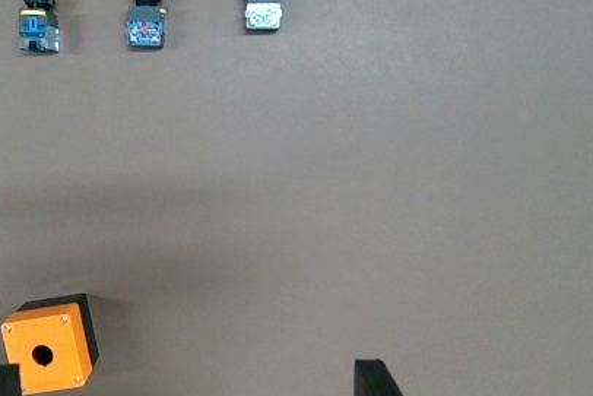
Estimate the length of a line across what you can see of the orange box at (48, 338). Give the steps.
True span ≈ 9.7 cm
Edges: (40, 299), (59, 389)
Span in pixels = sqrt((59 - 40)^2 + (389 - 299)^2) = 92 px
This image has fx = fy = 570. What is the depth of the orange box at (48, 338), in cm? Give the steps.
Distance = focal length * true span / span in pixels = 570 * 9.7 / 92 = 60.1 cm
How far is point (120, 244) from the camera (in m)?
0.62
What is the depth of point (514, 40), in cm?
58.0
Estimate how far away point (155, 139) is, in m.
0.60
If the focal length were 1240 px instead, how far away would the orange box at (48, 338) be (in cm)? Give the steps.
Distance = focal length * true span / span in pixels = 1240 * 9.7 / 92 = 130.7 cm
